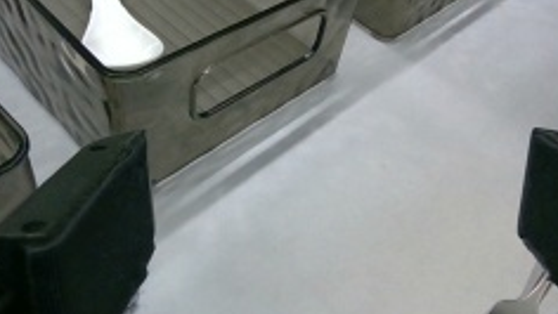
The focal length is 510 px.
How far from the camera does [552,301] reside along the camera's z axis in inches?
9.15

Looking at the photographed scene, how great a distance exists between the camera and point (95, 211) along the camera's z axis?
75mm

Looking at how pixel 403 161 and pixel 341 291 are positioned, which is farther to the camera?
pixel 403 161

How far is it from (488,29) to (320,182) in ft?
0.670

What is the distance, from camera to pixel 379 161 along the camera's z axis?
0.271 metres

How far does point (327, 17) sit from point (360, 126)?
0.215ft

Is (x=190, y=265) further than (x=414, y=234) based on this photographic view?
No

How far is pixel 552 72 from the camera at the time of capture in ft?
1.130

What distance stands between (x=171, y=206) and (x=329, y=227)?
0.074m

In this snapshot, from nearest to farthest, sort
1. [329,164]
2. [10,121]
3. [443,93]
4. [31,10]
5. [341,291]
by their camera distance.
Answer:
1. [10,121]
2. [31,10]
3. [341,291]
4. [329,164]
5. [443,93]

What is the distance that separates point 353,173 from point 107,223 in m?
0.196

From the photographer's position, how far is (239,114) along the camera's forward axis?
25.4 centimetres

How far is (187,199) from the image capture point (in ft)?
0.790

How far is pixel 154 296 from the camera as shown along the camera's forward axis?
0.210 meters

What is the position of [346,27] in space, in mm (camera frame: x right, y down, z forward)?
(38, -72, 280)

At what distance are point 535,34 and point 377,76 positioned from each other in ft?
0.489

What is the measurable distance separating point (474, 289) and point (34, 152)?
0.700 feet

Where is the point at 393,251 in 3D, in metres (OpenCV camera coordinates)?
(0.053, 0.044, 0.238)

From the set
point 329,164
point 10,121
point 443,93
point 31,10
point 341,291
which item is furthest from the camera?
point 443,93

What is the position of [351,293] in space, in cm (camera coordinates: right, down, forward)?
(3.1, 5.8, 22.2)

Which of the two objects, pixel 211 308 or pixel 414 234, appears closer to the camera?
pixel 211 308

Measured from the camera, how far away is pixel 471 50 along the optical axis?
0.347 metres

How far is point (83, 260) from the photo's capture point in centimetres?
7.2
